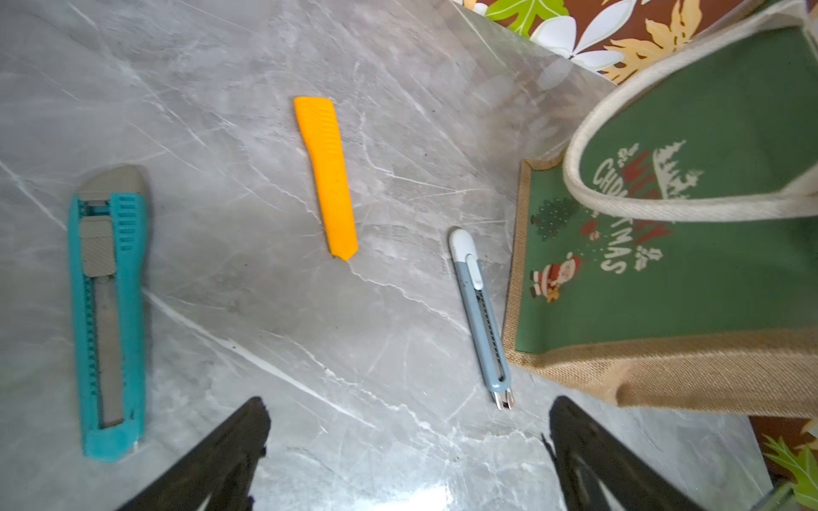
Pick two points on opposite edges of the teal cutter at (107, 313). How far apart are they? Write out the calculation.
True size ~ 15.8 cm
Edges: (107, 170), (107, 461)
Size in pixels = 461 - 170 = 291 px
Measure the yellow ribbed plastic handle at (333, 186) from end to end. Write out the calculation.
True size ~ 13.8 cm
Edges: (311, 97), (351, 256)
Size in pixels = sqrt((351 - 311)**2 + (256 - 97)**2) = 164 px
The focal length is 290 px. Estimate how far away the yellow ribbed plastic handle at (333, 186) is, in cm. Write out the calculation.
Distance = focal length * true size / size in pixels = 290 * 13.8 / 164 = 24.4 cm
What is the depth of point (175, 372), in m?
0.177
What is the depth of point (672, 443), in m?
0.367
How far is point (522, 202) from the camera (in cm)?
36.4
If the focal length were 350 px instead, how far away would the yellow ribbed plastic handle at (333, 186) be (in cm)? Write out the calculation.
Distance = focal length * true size / size in pixels = 350 * 13.8 / 164 = 29.5 cm
